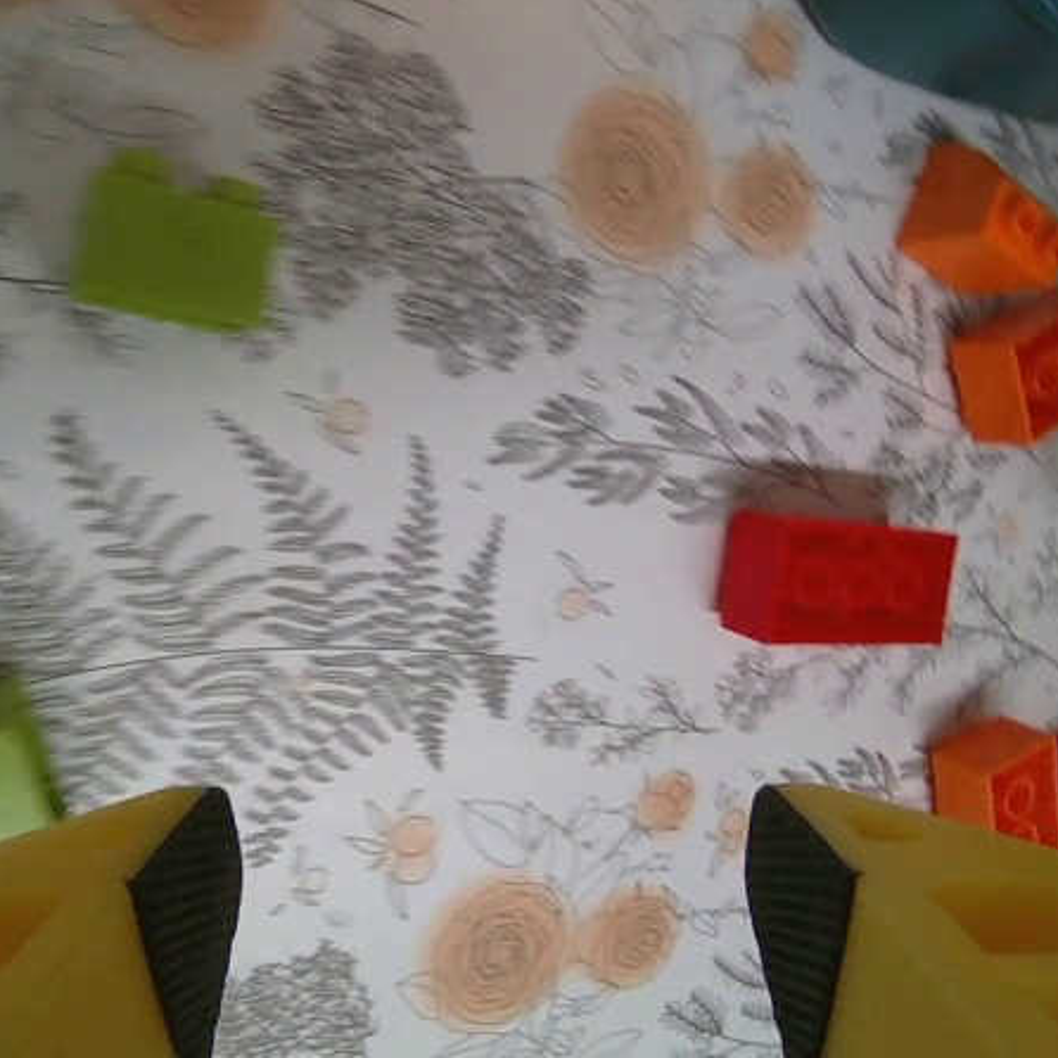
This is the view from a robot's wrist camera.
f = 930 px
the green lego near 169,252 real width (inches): 0.8
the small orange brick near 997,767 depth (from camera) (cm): 27.1
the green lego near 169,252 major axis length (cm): 3.0
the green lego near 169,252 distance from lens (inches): 5.9
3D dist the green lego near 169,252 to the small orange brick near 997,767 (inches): 10.5
